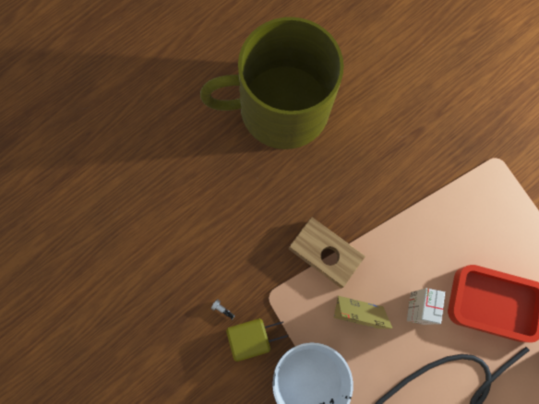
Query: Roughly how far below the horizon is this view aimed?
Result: About 78 deg
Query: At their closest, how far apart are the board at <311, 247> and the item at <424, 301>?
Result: About 54 millimeters
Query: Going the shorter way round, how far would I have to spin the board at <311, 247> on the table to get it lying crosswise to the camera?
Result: About 37 deg
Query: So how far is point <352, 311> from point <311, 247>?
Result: About 70 millimeters
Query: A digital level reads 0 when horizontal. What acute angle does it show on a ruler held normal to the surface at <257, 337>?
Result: About 90 deg
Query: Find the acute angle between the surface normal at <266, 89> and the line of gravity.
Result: About 0 deg
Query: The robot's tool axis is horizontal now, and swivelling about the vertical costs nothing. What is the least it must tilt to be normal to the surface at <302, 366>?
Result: About 90 deg
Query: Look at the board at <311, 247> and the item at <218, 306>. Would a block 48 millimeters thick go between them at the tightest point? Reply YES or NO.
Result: YES
